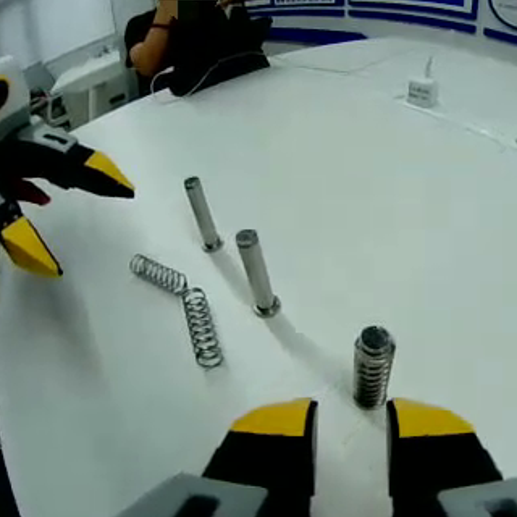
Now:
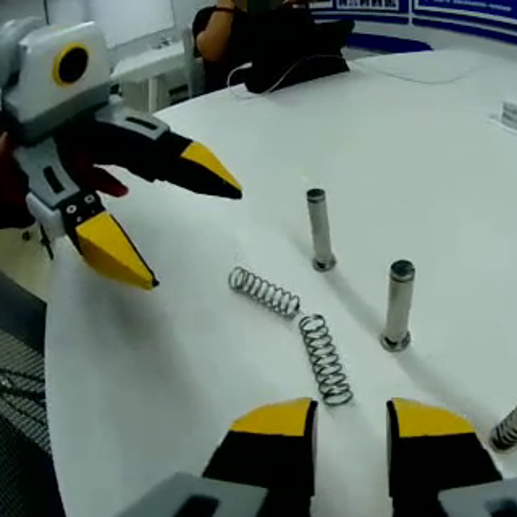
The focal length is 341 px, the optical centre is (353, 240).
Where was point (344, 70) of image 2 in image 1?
[265, 66]
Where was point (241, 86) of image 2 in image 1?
[165, 91]
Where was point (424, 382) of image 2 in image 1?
[291, 343]
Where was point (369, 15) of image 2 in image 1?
[305, 9]
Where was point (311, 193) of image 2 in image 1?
[188, 181]
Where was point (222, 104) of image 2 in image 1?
[144, 110]
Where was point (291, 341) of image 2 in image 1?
[178, 314]
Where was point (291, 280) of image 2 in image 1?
[183, 262]
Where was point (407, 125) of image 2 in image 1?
[312, 112]
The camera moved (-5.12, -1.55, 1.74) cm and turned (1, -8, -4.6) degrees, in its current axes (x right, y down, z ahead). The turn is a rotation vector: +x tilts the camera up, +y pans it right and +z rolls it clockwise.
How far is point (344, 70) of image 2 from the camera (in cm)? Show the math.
Match in image 1: (265, 66)
Lens distortion: too large to triangulate
Depth ≈ 68.5 cm
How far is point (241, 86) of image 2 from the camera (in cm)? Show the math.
Match in image 1: (165, 91)
Lens distortion: too large to triangulate
Depth ≈ 64.7 cm
